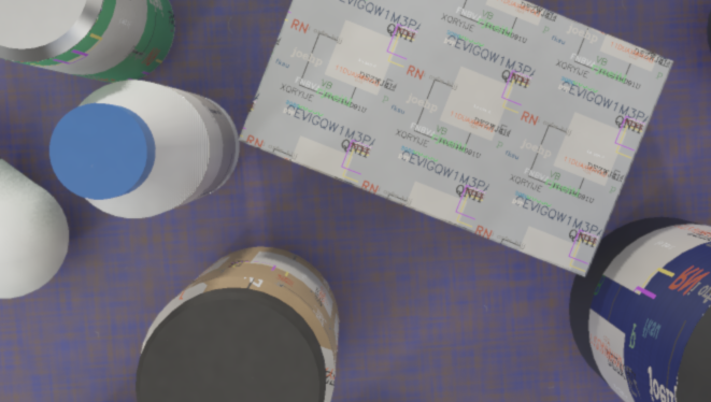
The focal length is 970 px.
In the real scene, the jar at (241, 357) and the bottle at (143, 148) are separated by 8.4 cm, point to point.
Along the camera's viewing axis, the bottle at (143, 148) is 30.0 cm out.
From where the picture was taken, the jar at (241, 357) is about 33.9 cm away.
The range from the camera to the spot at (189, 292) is 35.6 cm.
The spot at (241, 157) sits 45.7 cm from the camera.
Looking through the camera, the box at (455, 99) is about 39.1 cm away.
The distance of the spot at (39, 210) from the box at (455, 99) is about 18.4 cm.
